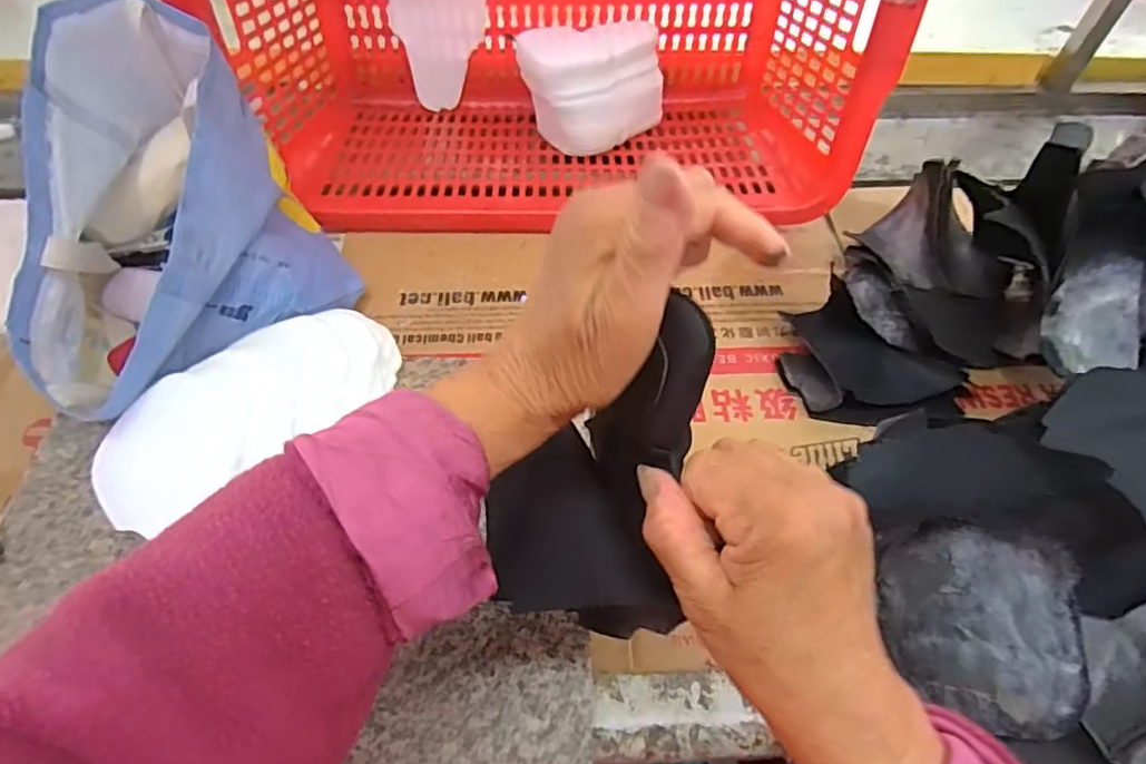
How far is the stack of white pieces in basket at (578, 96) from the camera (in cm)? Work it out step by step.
Edge pixels: (521, 77), (662, 77)
Physical span ~ 15.3 cm
Apparent span = 662 - 521 = 141 px
Focal length ~ 630 px
Depth = focal length * physical span / apparent span = 630 * 15.3 / 141 = 68.4 cm
